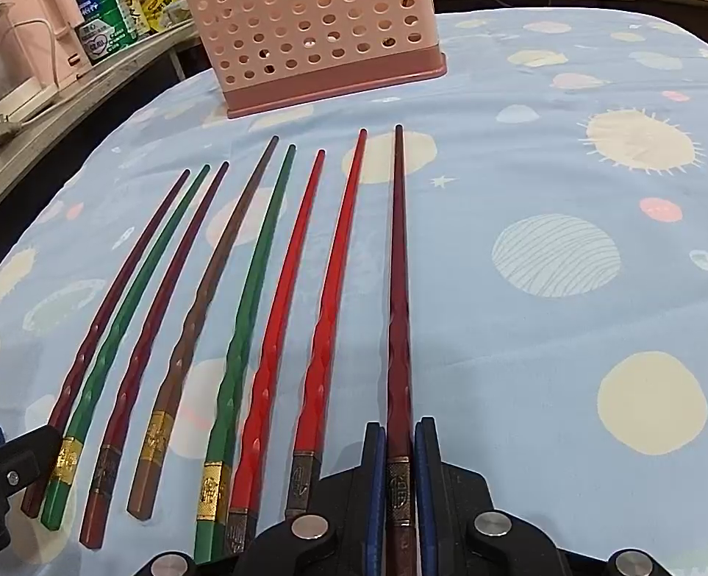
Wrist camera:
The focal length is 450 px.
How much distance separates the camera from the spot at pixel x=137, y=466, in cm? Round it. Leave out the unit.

14

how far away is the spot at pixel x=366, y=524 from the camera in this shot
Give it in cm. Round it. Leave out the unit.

7

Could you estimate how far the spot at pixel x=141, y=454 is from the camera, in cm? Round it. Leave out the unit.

14

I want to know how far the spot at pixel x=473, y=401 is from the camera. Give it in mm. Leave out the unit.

129

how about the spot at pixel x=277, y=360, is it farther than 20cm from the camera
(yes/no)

No

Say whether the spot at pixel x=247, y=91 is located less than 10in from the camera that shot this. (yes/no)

No

